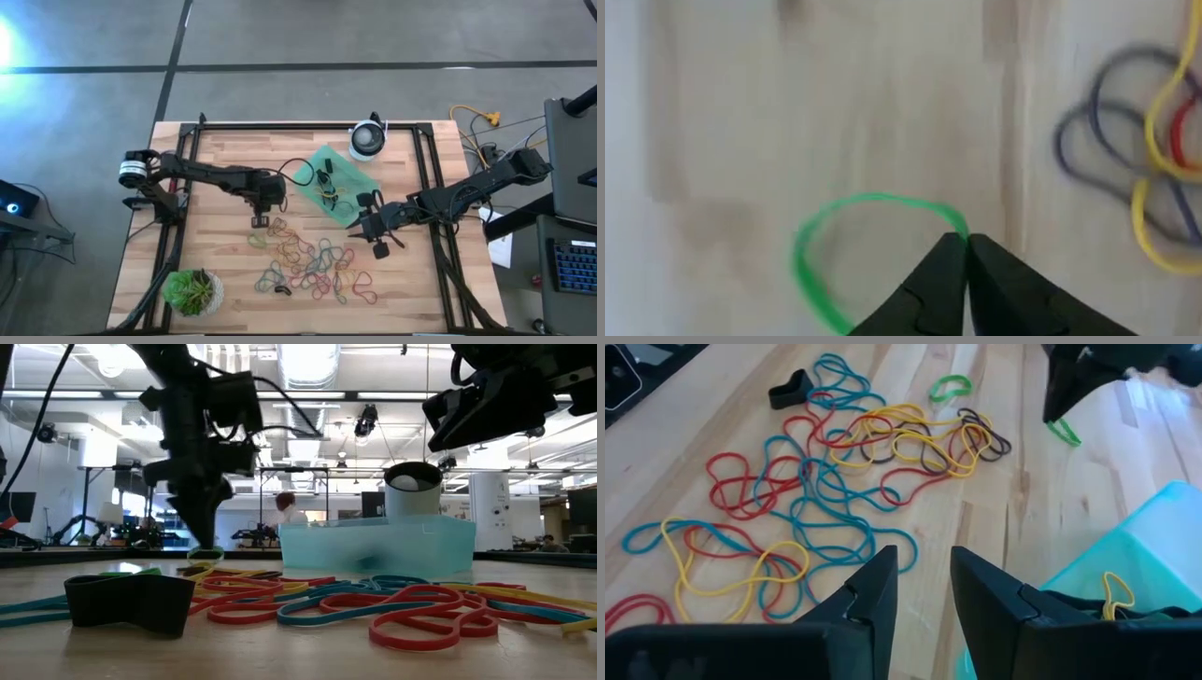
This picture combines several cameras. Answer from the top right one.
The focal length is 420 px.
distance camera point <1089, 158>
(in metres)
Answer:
I'd estimate 0.13 m.
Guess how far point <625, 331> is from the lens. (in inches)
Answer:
Approximately 6 in.
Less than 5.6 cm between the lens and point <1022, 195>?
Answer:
Nope
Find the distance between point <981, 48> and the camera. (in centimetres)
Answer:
The depth is 13 cm.
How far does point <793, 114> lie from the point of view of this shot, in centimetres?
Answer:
The depth is 14 cm.
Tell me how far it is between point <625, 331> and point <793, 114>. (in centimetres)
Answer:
About 10 cm apart.
